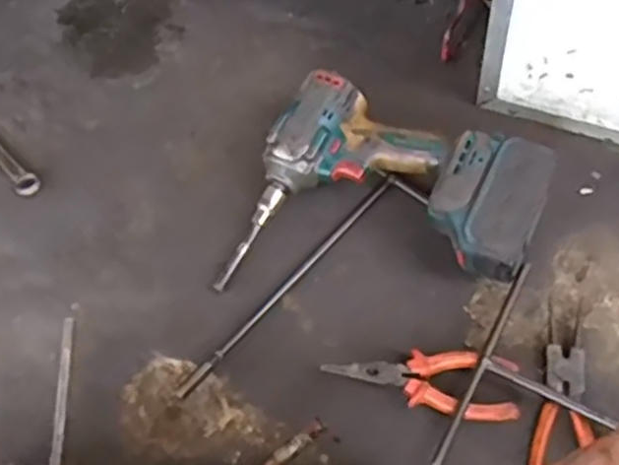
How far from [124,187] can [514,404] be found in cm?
43.2

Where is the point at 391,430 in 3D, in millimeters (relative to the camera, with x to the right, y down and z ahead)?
(67, 161, 593)

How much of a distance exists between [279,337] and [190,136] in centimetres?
25.4

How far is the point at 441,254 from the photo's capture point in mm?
675

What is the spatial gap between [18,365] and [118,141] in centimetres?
25.8

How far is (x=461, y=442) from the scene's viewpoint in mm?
575

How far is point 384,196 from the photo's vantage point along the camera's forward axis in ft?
2.331

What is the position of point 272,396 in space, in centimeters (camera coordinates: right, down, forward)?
(-3.2, 13.9, 61.5)

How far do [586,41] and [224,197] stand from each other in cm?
36.4

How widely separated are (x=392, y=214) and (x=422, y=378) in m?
0.176

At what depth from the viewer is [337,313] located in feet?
2.142

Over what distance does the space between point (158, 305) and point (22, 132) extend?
27.7 cm

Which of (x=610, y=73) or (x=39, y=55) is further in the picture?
(x=39, y=55)

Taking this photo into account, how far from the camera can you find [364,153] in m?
0.675

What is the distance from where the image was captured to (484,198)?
0.603 meters

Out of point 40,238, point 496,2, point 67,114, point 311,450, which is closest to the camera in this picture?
point 311,450

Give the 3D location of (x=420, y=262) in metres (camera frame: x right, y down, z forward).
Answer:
(0.104, 0.028, 0.677)

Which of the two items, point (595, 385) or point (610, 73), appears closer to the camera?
point (595, 385)

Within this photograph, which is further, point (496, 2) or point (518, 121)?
point (518, 121)

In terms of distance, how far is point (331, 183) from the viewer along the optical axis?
70.6 centimetres

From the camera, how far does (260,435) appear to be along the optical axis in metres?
0.598

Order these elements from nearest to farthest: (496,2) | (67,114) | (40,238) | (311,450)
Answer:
1. (311,450)
2. (496,2)
3. (40,238)
4. (67,114)

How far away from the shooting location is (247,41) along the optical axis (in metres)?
0.832
